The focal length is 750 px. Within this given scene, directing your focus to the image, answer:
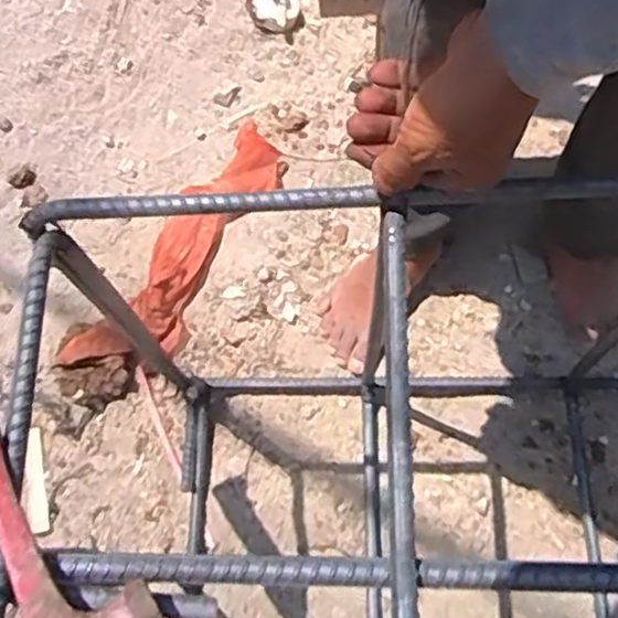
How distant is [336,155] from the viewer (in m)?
1.009

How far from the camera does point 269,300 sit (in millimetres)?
942

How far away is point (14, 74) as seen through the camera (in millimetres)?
1050

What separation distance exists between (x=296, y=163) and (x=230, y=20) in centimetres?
26.9

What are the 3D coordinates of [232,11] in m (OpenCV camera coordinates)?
(-0.116, -0.451, 1.089)

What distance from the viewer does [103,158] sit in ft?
3.307

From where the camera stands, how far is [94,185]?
995 millimetres

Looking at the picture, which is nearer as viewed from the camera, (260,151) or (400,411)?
(400,411)

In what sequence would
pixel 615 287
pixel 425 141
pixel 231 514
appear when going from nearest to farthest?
pixel 425 141 → pixel 231 514 → pixel 615 287

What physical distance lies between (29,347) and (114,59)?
0.748 metres

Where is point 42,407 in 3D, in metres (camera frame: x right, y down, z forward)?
(-0.310, 0.113, 0.874)

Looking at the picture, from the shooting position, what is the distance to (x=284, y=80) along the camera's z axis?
3.466 ft

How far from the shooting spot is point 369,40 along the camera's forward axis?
1.063 meters

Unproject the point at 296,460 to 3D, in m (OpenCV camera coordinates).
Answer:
(-0.016, 0.167, 0.875)

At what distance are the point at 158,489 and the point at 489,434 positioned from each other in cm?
38.0

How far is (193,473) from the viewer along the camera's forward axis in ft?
2.784

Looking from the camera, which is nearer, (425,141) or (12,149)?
(425,141)

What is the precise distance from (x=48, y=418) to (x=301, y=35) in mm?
644

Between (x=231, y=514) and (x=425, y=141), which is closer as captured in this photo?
(x=425, y=141)

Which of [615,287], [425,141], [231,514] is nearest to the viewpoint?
[425,141]

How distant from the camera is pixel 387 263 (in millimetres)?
447

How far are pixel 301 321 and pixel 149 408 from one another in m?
0.209

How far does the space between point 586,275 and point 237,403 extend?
0.452m
